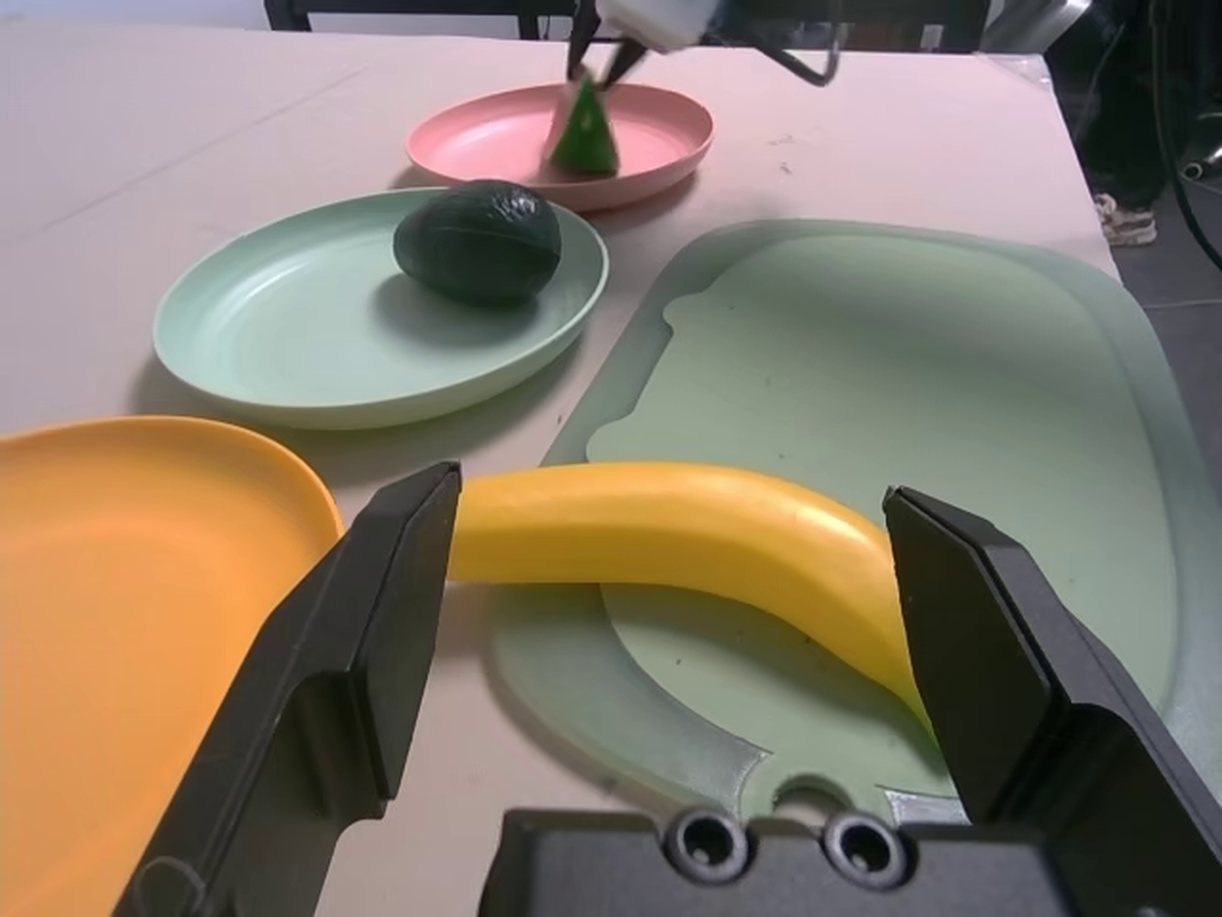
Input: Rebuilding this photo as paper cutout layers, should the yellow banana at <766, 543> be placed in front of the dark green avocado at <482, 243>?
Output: yes
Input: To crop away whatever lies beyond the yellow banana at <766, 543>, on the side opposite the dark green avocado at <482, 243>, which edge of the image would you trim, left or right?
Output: right
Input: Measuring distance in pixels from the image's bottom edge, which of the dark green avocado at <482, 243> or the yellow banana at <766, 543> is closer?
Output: the yellow banana
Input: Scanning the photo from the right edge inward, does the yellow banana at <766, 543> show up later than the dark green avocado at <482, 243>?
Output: no
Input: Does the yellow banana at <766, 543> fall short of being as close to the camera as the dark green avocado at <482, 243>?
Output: no
